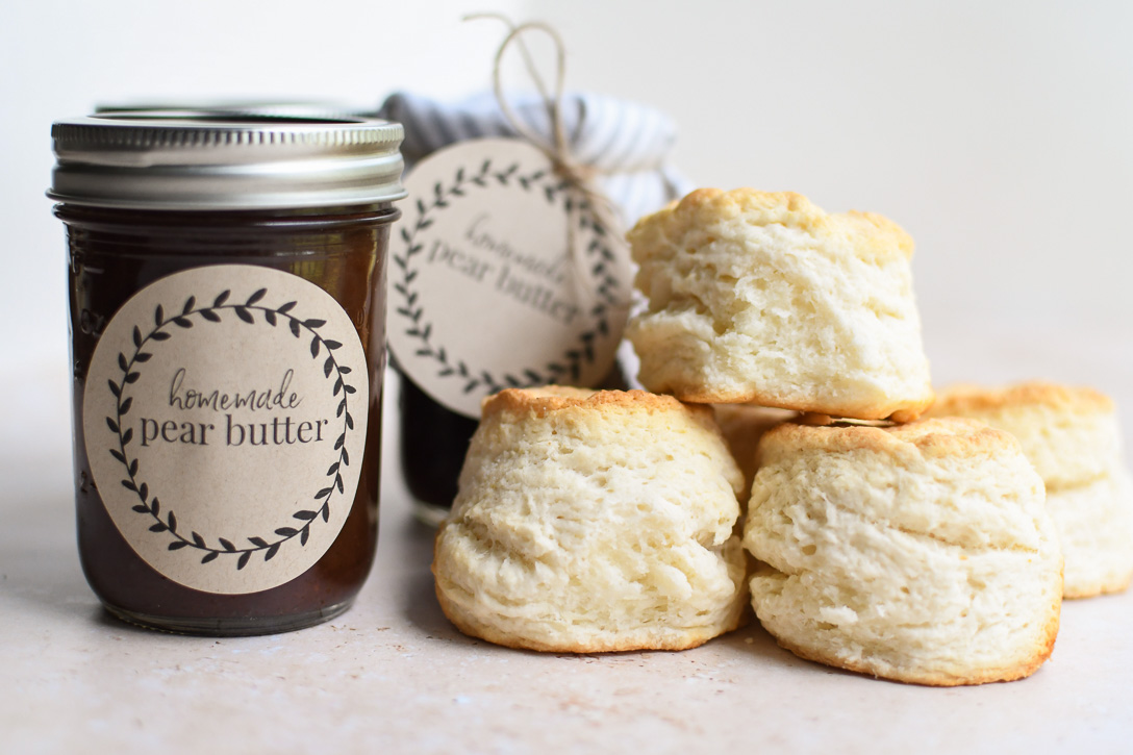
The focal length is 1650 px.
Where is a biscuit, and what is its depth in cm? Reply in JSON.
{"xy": [594, 525], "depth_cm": 32.4}
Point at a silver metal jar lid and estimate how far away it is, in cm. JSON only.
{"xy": [224, 162], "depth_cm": 31.2}
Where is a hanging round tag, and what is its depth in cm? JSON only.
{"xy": [501, 277], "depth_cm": 41.8}
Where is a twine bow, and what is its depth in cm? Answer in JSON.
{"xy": [557, 136], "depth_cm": 41.4}
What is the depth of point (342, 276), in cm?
32.8
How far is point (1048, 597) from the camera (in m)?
0.324
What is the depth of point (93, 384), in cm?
32.5
